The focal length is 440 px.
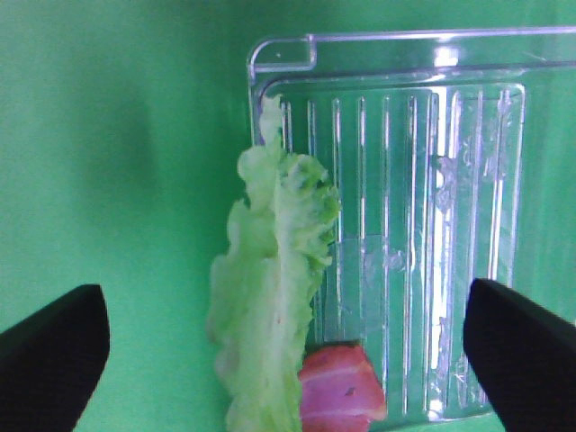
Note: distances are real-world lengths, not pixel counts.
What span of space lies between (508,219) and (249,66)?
14.2 centimetres

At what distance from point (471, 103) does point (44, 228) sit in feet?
0.62

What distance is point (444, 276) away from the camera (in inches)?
8.53

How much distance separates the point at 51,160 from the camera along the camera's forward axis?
0.18 meters

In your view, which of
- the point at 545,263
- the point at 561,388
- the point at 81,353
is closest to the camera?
the point at 561,388

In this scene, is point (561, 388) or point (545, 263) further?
point (545, 263)

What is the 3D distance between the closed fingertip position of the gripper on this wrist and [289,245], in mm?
78

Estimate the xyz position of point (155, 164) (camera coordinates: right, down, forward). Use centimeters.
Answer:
(-5.4, -1.3, 18.5)

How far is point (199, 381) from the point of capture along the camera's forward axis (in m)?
0.21

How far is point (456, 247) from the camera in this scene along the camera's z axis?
0.703ft

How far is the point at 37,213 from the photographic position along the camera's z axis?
0.597 feet

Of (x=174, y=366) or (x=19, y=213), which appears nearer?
(x=19, y=213)

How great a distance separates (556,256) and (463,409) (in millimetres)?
94

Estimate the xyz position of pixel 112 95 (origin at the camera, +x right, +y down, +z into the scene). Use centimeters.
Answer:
(-6.9, -4.0, 17.7)

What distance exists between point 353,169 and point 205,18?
88 millimetres

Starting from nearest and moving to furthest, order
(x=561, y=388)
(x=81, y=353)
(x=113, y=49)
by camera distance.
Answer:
(x=561, y=388) → (x=81, y=353) → (x=113, y=49)

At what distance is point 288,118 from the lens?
188 mm

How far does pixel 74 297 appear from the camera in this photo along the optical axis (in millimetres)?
106

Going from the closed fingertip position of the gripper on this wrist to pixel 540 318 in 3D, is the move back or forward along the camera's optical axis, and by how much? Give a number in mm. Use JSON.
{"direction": "back", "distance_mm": 26}

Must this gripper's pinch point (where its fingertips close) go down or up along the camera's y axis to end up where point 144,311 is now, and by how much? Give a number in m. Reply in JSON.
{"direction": "down", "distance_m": 0.020}

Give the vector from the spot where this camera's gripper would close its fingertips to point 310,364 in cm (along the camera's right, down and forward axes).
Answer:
(1.2, 4.8, 9.0)

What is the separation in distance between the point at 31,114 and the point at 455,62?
0.18 meters

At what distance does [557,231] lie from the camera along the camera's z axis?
8.74 inches

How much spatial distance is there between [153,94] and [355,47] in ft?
0.28

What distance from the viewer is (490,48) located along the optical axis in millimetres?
196

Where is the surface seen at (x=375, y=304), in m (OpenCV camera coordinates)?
(0.043, 0.052, 0.214)
